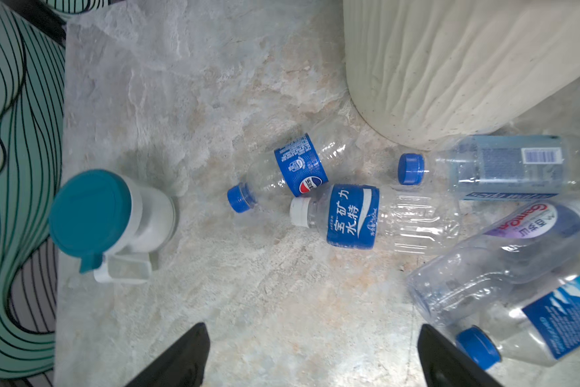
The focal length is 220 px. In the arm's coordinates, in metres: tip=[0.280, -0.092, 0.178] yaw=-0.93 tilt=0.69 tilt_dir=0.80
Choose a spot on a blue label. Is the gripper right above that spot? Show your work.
Blue label: at (353, 212)
Going straight down, the gripper lands at: (328, 286)
Gap right in the picture ≈ 0.028 m
Gap up in the picture ≈ 0.068 m
Picture right, in the arm's axes = (cos(yaw), sin(yaw)) = (cos(-0.93), sin(-0.93)) = (0.598, -0.802)
Picture up, in the arm's axes = (-sin(yaw), cos(yaw)) = (0.802, 0.598)
Move = gap right × picture right + gap up × picture up = 0.028 × (0.598, -0.802) + 0.068 × (0.802, 0.598) = (0.071, 0.018) m
Target = tip + move = (0.280, -0.092) + (0.071, 0.018) = (0.351, -0.074) m
Distance to move = √(0.071² + 0.018²) = 0.073 m
Lined up (within 0.02 m)? 0.073 ≥ 0.02, so no
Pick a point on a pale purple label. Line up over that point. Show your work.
Pale purple label: at (533, 222)
Going straight down, the gripper lands at: (328, 286)
Gap right in the picture ≈ 0.190 m
Gap up in the picture ≈ 0.059 m
Picture right, in the arm's axes = (cos(yaw), sin(yaw)) = (cos(-0.93), sin(-0.93)) = (0.598, -0.802)
Picture up, in the arm's axes = (-sin(yaw), cos(yaw)) = (0.802, 0.598)
Move = gap right × picture right + gap up × picture up = 0.190 × (0.598, -0.802) + 0.059 × (0.802, 0.598) = (0.161, -0.117) m
Target = tip + move = (0.280, -0.092) + (0.161, -0.117) = (0.441, -0.209) m
Distance to move = √(0.161² + (-0.117)²) = 0.199 m
Lined up before the move (within 0.02 m)? 0.199 ≥ 0.02, so no
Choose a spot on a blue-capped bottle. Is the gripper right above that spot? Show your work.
Blue-capped bottle: at (322, 156)
Going straight down, the gripper lands at: (328, 286)
Gap right in the picture ≈ -0.002 m
Gap up in the picture ≈ 0.125 m
Picture right, in the arm's axes = (cos(yaw), sin(yaw)) = (cos(-0.93), sin(-0.93)) = (0.598, -0.802)
Picture up, in the arm's axes = (-sin(yaw), cos(yaw)) = (0.802, 0.598)
Move = gap right × picture right + gap up × picture up = -0.002 × (0.598, -0.802) + 0.125 × (0.802, 0.598) = (0.099, 0.076) m
Target = tip + move = (0.280, -0.092) + (0.099, 0.076) = (0.379, -0.016) m
Distance to move = √(0.099² + 0.076²) = 0.125 m
Lined up (within 0.02 m)? 0.125 ≥ 0.02, so no
